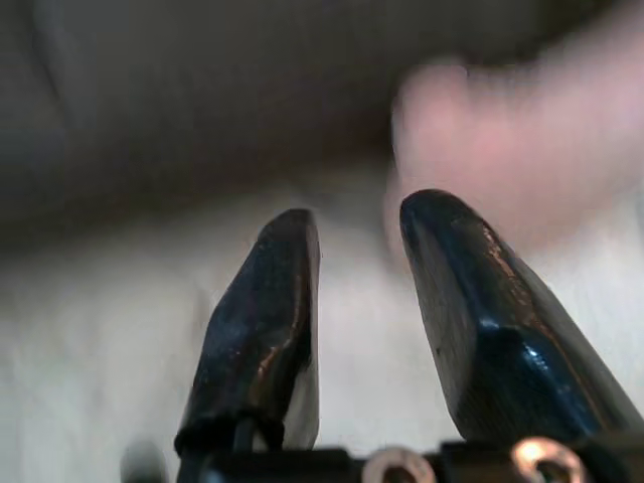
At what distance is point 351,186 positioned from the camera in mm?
681

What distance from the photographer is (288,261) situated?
67mm

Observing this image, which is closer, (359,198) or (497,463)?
(497,463)

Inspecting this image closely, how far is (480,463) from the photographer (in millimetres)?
62

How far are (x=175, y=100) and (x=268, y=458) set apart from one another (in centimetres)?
41.9

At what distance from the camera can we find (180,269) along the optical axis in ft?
2.790

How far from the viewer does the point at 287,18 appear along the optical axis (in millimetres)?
412

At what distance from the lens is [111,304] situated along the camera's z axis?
847mm

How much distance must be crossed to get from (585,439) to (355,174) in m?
0.571

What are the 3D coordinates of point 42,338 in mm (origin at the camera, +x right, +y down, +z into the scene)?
(-578, 215, 847)

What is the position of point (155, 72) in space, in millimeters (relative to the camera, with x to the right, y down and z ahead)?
(-170, -168, 419)

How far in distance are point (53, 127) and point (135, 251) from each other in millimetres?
409

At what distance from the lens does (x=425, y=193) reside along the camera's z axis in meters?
0.090

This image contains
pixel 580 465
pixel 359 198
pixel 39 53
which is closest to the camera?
pixel 580 465

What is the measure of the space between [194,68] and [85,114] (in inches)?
5.02

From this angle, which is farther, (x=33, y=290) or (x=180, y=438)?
(x=33, y=290)

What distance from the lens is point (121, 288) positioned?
84.7 centimetres

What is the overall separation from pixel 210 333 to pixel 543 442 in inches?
2.29

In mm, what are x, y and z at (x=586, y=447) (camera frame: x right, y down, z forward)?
(42, 34, 64)

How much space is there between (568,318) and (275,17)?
16.75 inches

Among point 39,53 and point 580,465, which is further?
point 39,53

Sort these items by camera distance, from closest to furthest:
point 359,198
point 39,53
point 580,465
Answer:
1. point 580,465
2. point 39,53
3. point 359,198

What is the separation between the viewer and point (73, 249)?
74.1 centimetres
